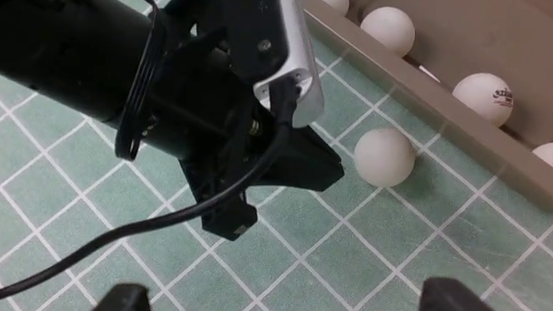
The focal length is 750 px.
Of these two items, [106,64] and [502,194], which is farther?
[502,194]

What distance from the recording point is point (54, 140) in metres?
0.565

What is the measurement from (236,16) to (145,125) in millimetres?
66

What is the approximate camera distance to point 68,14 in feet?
1.049

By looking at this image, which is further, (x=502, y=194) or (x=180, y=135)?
(x=502, y=194)

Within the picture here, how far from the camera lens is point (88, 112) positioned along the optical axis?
1.150ft

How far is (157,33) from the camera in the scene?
0.346 metres

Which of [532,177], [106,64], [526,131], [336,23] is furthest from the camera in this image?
[526,131]

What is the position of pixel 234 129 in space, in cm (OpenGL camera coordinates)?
(-2.0, 1.3, -36.5)

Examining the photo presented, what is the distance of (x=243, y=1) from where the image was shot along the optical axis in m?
0.344

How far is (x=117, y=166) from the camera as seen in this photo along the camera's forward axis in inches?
21.66

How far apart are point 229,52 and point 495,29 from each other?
0.299 metres

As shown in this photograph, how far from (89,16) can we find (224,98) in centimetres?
7.6

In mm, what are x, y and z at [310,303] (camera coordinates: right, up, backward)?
(22, -95, -489)

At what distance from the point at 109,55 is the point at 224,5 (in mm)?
59

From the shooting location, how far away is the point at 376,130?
513 millimetres

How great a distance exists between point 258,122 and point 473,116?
143 mm

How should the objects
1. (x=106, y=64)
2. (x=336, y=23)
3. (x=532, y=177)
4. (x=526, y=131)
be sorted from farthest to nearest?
1. (x=526, y=131)
2. (x=336, y=23)
3. (x=532, y=177)
4. (x=106, y=64)

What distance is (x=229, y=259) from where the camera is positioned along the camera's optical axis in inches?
20.00

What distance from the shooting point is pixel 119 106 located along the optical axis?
0.346m

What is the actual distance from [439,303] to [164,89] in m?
0.256

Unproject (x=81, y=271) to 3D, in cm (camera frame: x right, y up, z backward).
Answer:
(-13.3, -7.9, -51.3)
